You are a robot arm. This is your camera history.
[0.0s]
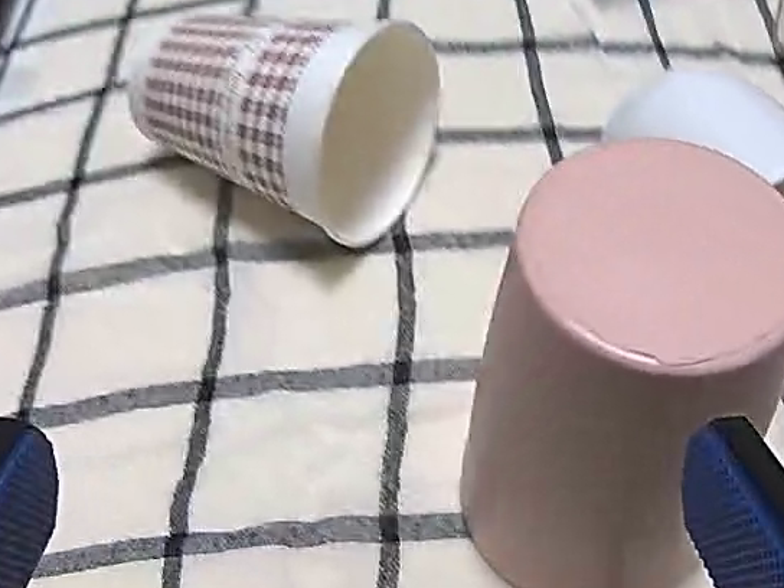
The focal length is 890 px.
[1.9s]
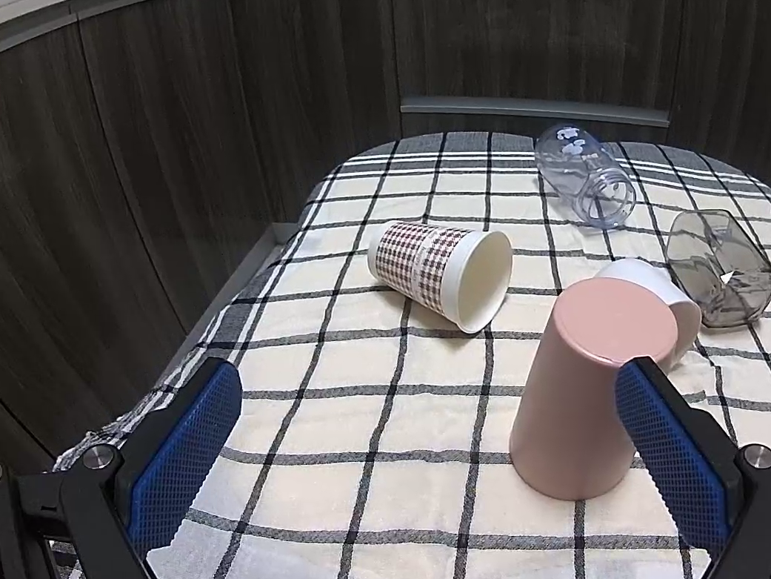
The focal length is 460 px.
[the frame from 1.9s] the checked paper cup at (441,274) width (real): 6.0 cm
